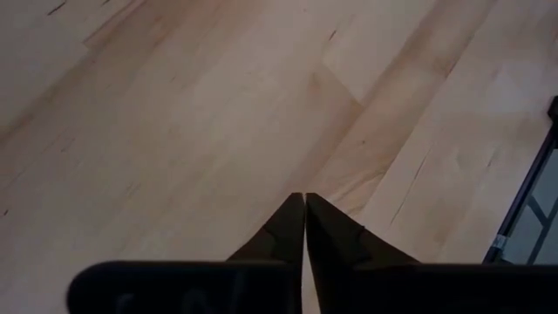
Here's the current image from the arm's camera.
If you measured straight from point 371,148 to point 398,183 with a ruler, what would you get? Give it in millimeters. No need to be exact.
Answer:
38 mm
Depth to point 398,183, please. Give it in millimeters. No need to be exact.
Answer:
217 mm
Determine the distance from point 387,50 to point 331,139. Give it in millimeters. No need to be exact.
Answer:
82 mm
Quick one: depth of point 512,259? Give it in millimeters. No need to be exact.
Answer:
285 mm
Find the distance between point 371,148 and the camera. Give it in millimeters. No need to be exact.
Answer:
205 mm
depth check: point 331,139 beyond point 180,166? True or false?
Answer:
true
